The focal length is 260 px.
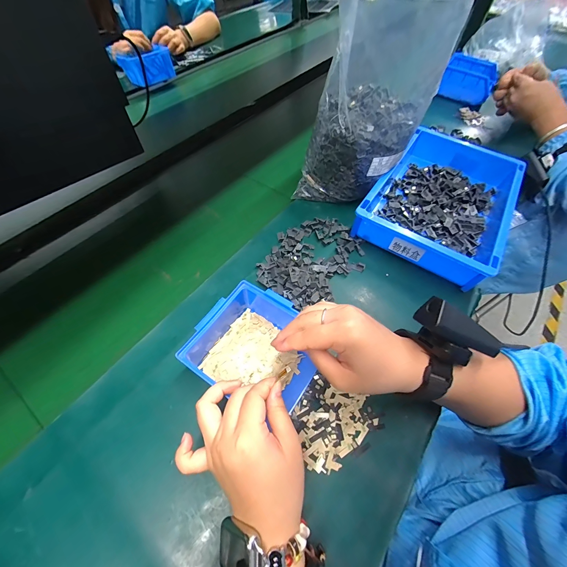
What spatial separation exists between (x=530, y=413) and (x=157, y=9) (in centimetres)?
153.2

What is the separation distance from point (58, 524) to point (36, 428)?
0.347ft

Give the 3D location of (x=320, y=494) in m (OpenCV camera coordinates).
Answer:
(0.038, 0.221, 0.276)

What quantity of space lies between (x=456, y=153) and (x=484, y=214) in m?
0.15

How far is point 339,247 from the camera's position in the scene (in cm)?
45.2

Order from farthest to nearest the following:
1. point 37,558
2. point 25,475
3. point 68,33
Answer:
point 68,33 > point 25,475 > point 37,558

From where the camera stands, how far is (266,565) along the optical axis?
0.18m

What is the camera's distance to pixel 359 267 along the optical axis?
0.43 m

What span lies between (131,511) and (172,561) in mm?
61

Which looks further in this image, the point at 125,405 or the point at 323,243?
the point at 323,243

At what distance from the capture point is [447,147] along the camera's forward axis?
21.34 inches

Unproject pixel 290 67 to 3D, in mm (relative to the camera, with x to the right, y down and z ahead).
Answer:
(37, -1085, 1324)

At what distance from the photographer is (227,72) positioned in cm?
113.6

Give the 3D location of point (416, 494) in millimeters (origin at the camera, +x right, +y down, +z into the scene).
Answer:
(166, 264, 330)

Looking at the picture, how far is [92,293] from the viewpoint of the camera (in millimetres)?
432

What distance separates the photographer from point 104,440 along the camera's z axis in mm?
293

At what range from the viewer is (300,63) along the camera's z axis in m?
1.29

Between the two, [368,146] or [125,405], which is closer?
[125,405]

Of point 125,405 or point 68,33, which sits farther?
point 68,33

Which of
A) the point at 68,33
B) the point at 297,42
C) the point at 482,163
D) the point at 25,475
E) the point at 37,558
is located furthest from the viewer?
the point at 297,42

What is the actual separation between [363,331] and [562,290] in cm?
170.8

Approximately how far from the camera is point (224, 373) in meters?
0.32

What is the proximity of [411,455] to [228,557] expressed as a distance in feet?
0.70
